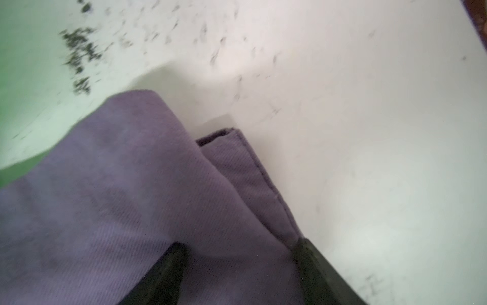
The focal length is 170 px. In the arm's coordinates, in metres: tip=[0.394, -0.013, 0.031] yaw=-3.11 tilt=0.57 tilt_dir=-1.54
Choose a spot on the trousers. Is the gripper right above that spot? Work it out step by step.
Trousers: at (118, 197)
Where the gripper would land: (242, 234)
Error right in the picture ≈ -0.070 m
Error up in the picture ≈ 0.025 m
Picture right, in the arm's axes = (cos(yaw), sin(yaw)) = (cos(-3.11), sin(-3.11)) = (-1.000, -0.032)
Picture up, in the arm's axes = (-sin(yaw), cos(yaw)) = (0.032, -1.000)
Move = error right × picture right + error up × picture up = -0.070 × (-1.000, -0.032) + 0.025 × (0.032, -1.000) = (0.071, -0.023) m
Goal = tip + move = (0.394, -0.013) + (0.071, -0.023) = (0.465, -0.036) m
Length of the move = √(0.071² + (-0.023)²) = 0.075 m
Lined up (within 0.02 m)? 0.075 ≥ 0.02, so no
